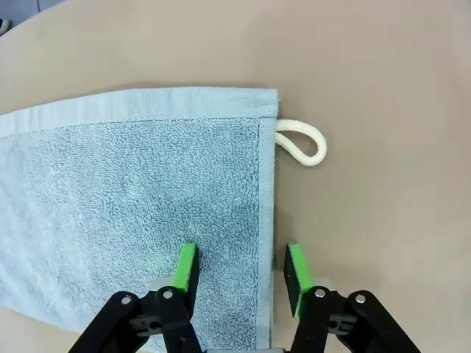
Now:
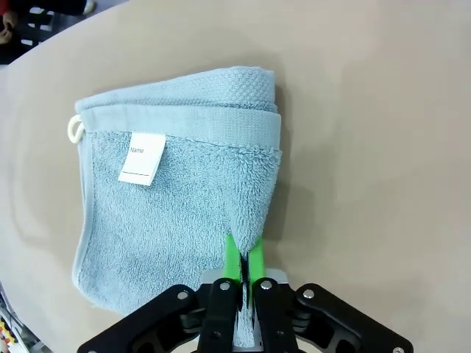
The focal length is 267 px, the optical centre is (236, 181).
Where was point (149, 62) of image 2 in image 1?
[46, 81]
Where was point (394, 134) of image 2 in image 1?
[302, 120]
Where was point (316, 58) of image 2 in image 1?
[208, 52]
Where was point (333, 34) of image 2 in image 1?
[225, 23]
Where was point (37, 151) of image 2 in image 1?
out of view
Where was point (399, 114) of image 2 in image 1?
[305, 97]
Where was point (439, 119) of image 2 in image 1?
[351, 96]
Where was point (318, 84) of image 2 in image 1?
[213, 79]
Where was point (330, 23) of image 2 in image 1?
[222, 13]
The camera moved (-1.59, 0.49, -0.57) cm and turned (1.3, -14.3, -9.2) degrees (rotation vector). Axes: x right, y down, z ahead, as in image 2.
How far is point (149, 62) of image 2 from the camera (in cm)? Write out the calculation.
Same point in image 1: (46, 81)
Lens distortion: too large to triangulate
Depth ≈ 17.1 cm
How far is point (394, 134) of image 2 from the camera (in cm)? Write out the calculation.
Same point in image 1: (302, 120)
Lens distortion: too large to triangulate
Depth ≈ 12.5 cm
